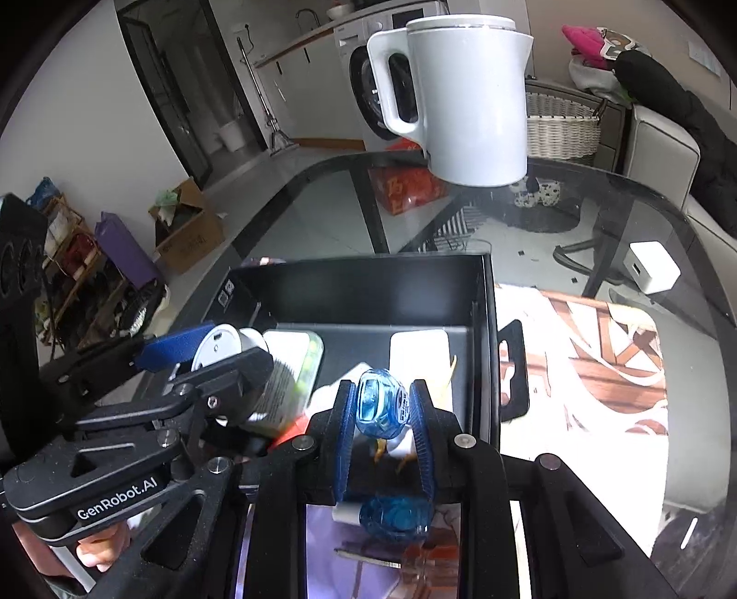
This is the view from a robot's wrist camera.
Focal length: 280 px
d(the point at (552, 498), the point at (408, 320)) (centimeters) = 15.5
distance camera to the point at (206, 340) (centimeters) = 14.1
the point at (426, 159) depth (centimeters) = 35.7
depth at the point at (408, 320) (centimeters) = 19.8
range to the point at (348, 383) (centimeters) = 11.7
